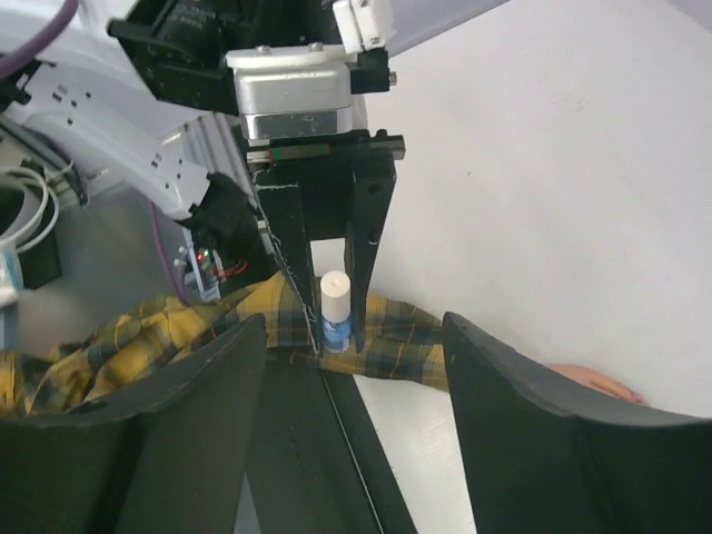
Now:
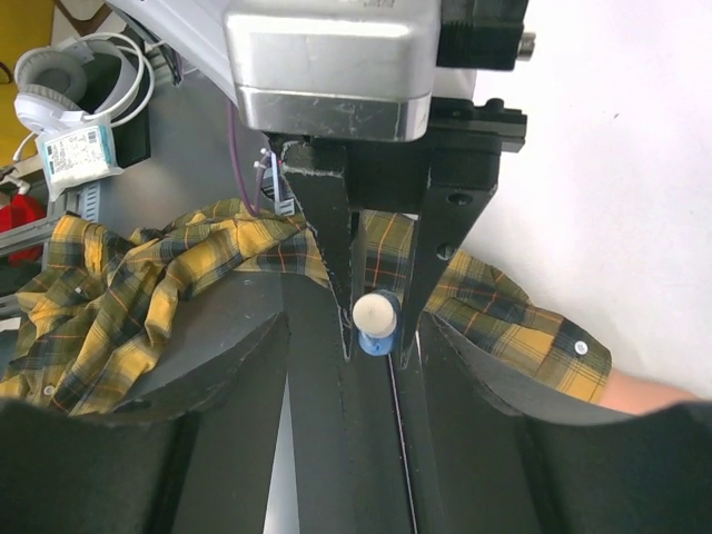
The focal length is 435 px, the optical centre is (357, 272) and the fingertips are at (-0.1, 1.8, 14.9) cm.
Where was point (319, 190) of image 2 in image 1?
[282, 202]
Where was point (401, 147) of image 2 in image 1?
[330, 164]
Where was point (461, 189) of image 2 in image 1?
[375, 179]
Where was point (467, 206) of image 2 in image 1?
[381, 195]
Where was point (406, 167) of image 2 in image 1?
[333, 185]
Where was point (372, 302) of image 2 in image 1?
[333, 277]
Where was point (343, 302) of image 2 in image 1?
[306, 298]
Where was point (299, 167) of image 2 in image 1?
[268, 185]
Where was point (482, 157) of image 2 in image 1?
[382, 160]
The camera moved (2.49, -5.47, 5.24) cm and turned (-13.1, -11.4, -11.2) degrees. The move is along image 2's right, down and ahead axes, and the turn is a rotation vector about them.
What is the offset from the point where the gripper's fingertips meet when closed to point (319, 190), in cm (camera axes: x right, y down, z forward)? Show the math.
Same point in image 1: (282, 202)
Lens distortion: small
Corrected for the turn = (282, 202) rotated by (13.1, 11.4, 11.2) degrees = (393, 90)
Parallax in y = 90 - 190 = -100 px
Pixels from centre = 90 - 272 = -182 px
Depth = (focal length * move down - pixels from centre * move ahead) / parallax = (435 * (-5.47) - (-182) * 5.24) / (-100) = (-2379.45 - (-953.68)) / (-100) = -1425.77 / (-100) = 14.3 cm
Right of the camera = (x - centre x) * depth / focal length = (319 - 357) * 14.3 / 435 = -1.2 cm
Down from the camera = (y - centre y) * depth / focal length = (190 - 272) * 14.3 / 435 = -2.7 cm
Offset = (right, down, depth) - fingertips = (-1.2, -2.7, 14.3) - (-0.1, 1.8, 14.9) = (-1.1, -4.5, -0.6) cm
Is that point where the fingertips would close? no
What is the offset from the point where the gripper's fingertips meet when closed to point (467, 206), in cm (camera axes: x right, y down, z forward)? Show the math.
Same point in image 1: (381, 195)
Lens distortion: small
Corrected for the turn = (381, 195) rotated by (13.1, 11.4, 11.2) degrees = (502, 98)
Parallax in y = 98 - 206 = -108 px
Pixels from centre = 98 - 272 = -174 px
Depth = (focal length * move down - pixels from centre * move ahead) / parallax = (435 * (-5.47) - (-174) * 5.24) / (-108) = (-2379.45 - (-911.76)) / (-108) = -1467.69 / (-108) = 13.6 cm
Right of the camera = (x - centre x) * depth / focal length = (467 - 357) * 13.6 / 435 = 3.4 cm
Down from the camera = (y - centre y) * depth / focal length = (206 - 272) * 13.6 / 435 = -2.1 cm
Offset = (right, down, depth) - fingertips = (3.4, -2.1, 13.6) - (-0.1, 1.8, 14.9) = (3.5, -3.9, -1.3) cm
Is that point where the fingertips would close? no
